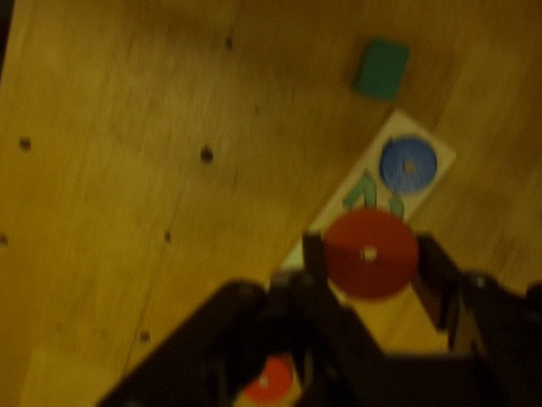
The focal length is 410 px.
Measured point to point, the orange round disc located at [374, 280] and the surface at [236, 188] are 0.164 metres apart.
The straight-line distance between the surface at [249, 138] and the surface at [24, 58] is 0.163 metres.
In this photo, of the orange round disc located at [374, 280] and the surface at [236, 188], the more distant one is the surface at [236, 188].
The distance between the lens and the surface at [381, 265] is 0.160 metres.
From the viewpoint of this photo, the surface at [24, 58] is 0.295 metres away.
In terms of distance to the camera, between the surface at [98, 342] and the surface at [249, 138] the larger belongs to the surface at [98, 342].
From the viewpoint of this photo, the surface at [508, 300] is 0.115 metres away.
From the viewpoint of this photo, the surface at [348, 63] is 0.276 metres away.
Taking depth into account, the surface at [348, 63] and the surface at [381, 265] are 0.166 metres apart.
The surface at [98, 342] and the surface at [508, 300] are 0.327 metres apart.
